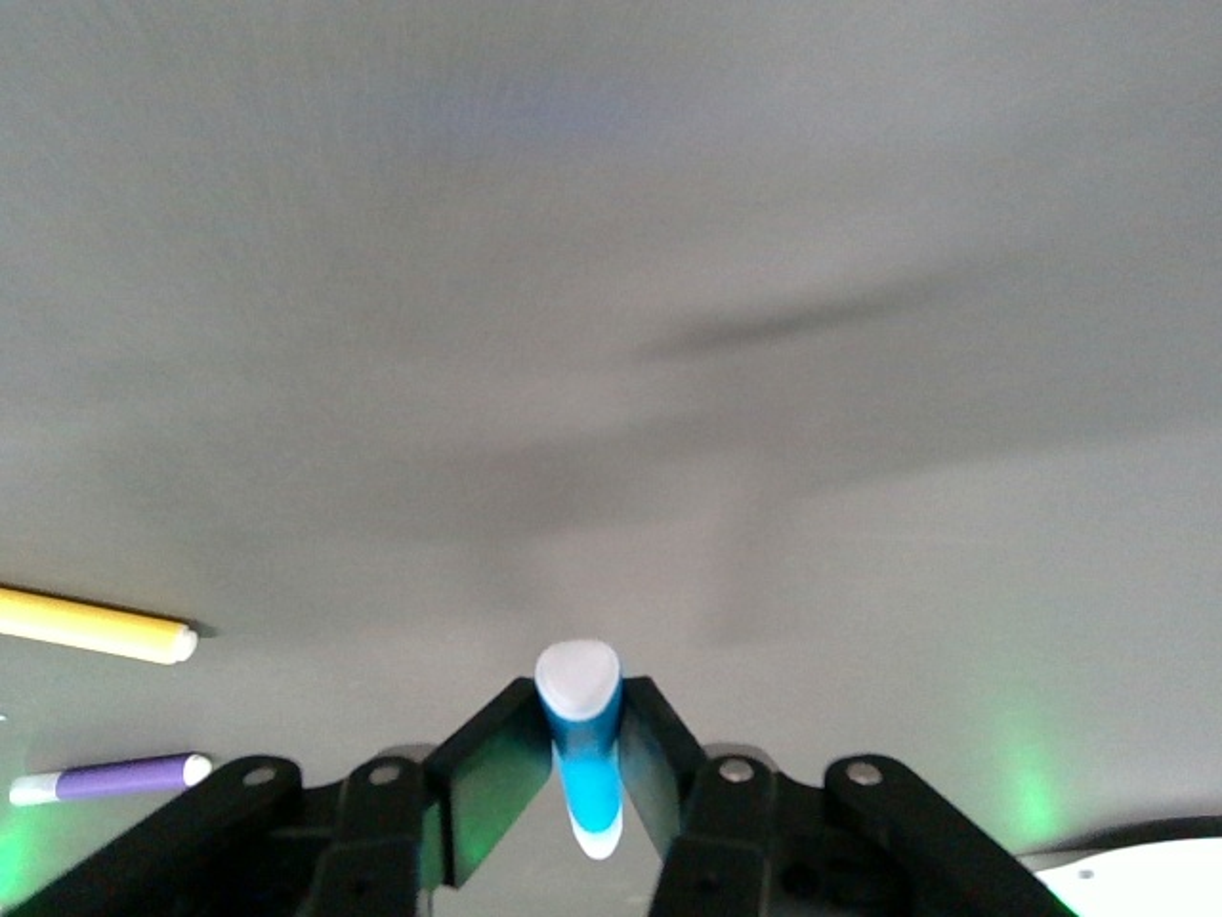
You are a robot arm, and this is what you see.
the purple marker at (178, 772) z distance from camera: 0.377 m
